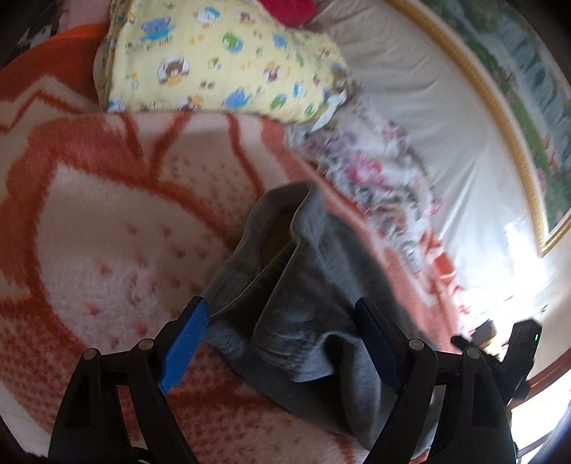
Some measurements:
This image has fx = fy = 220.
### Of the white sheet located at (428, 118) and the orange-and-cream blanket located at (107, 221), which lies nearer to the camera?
the orange-and-cream blanket

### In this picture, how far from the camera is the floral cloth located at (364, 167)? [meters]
0.384 meters

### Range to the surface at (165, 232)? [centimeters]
15.4 centimeters

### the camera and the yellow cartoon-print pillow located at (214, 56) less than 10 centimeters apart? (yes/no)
no

